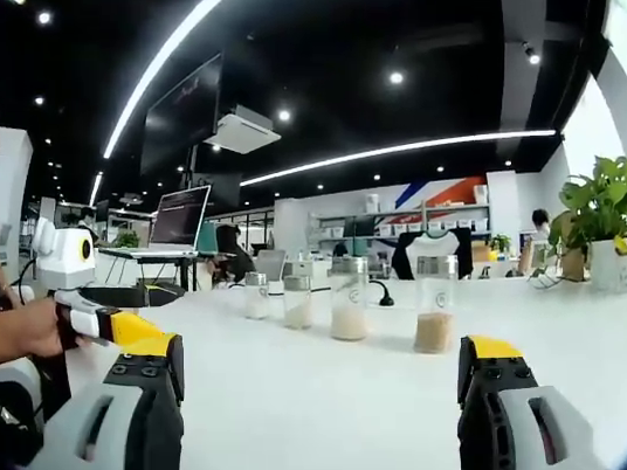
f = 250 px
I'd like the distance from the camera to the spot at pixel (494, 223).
3.8 meters.

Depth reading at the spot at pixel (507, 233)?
3.6 meters.

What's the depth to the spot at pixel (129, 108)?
2.1 meters.

